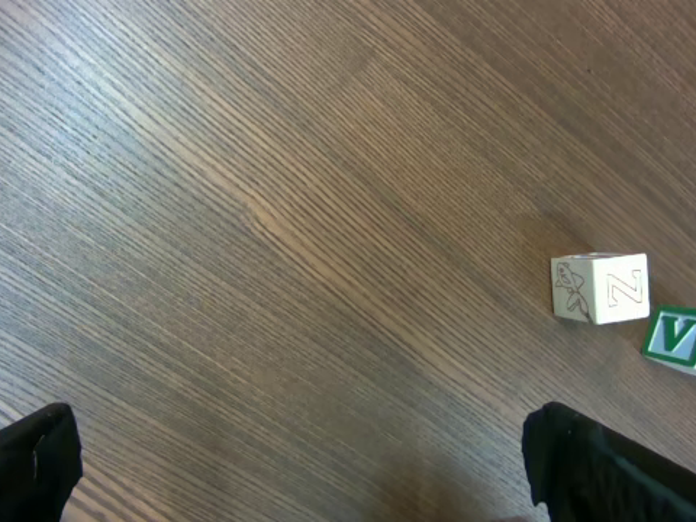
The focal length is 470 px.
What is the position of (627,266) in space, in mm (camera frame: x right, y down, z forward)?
(127, 2, 224)

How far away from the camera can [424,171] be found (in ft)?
0.757

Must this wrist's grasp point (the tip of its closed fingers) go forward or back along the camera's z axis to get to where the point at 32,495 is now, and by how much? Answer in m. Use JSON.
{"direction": "back", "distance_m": 0.018}

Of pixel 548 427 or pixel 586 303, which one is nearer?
pixel 548 427

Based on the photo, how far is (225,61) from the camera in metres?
0.204

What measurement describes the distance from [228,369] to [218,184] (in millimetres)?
82

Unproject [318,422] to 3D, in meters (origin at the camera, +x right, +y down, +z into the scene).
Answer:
(-0.014, 0.075, 0.218)

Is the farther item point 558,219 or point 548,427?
point 558,219

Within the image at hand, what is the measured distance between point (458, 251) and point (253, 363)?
0.113 meters

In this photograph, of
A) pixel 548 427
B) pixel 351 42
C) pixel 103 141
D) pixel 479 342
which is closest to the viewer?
pixel 548 427

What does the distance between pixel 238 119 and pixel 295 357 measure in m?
0.110

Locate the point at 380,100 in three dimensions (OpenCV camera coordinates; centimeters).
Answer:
(1.5, -7.6, 22.4)

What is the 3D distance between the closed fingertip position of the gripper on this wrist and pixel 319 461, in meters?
0.138

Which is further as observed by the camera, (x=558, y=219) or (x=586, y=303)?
(x=558, y=219)

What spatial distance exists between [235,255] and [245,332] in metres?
0.035

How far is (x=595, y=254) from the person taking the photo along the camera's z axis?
0.242 metres

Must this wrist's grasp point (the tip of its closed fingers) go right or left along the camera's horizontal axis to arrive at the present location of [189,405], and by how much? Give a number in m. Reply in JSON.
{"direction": "left", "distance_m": 0.061}

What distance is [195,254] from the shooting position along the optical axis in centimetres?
20.2

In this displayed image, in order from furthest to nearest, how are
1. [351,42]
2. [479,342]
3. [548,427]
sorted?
[479,342] > [351,42] > [548,427]

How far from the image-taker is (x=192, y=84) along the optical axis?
0.657 ft

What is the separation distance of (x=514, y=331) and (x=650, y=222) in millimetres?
100

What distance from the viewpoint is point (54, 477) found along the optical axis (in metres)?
0.082

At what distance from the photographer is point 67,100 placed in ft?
0.611

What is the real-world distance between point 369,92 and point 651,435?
0.790 feet

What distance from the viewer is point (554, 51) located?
250 mm

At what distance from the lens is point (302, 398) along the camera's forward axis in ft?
0.708

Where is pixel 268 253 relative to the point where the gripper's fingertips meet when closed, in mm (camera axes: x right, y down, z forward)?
(-27, -37, 116)
